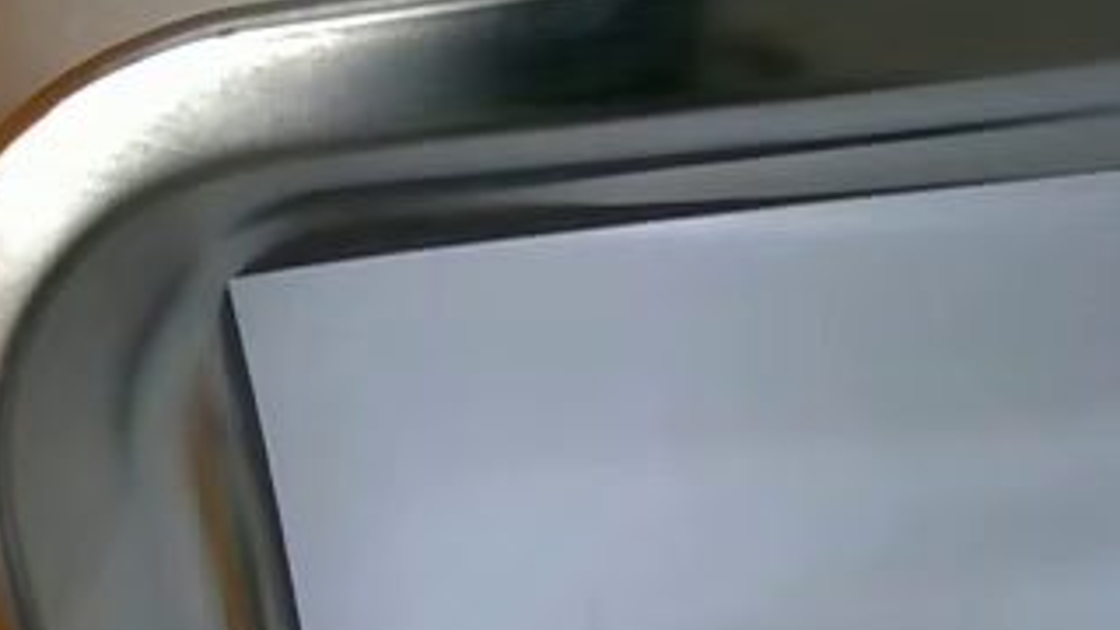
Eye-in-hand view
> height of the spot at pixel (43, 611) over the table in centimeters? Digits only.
2.8
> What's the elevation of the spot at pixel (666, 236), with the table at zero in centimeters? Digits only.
0.0
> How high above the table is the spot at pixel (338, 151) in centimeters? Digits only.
3.1
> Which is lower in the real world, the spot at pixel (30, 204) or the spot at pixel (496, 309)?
spot at pixel (496, 309)
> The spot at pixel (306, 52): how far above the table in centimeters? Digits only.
3.2
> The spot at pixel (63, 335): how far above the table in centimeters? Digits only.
2.8
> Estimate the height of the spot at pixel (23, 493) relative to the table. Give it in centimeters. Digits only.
2.9
